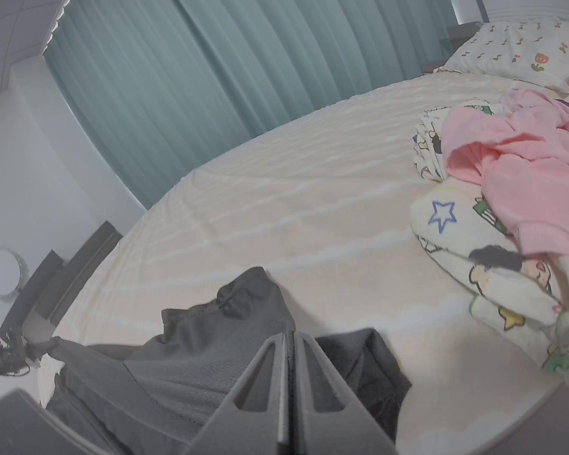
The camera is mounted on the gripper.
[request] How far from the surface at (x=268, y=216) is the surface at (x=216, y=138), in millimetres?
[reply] That's roughly 1484 millimetres.
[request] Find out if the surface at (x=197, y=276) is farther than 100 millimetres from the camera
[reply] yes
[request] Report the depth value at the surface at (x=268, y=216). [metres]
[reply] About 0.287 metres from the camera.
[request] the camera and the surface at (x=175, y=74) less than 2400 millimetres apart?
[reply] yes
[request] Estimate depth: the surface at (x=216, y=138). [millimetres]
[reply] 1477 millimetres, roughly.
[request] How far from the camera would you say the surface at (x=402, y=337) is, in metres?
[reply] That's 0.101 metres.
